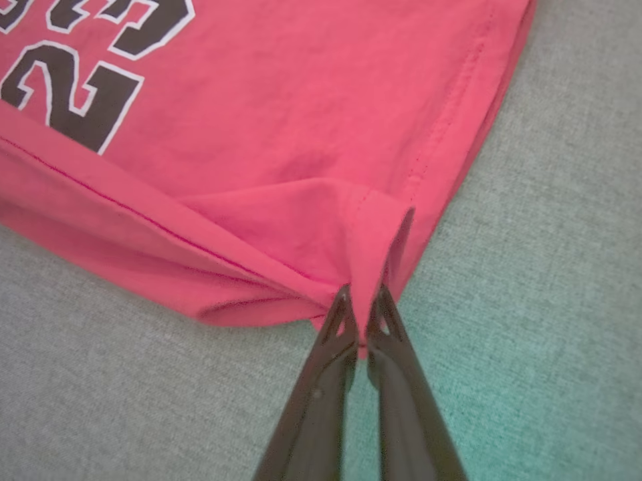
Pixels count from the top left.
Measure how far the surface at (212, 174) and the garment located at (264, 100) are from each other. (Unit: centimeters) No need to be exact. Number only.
4
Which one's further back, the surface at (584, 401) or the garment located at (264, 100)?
garment located at (264, 100)
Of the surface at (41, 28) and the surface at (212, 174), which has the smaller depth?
surface at (212, 174)
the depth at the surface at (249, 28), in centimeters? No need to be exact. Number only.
16
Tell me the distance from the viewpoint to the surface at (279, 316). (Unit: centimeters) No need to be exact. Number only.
12
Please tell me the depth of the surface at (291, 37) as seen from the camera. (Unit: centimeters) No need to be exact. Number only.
15
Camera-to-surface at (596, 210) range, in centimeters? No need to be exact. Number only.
11
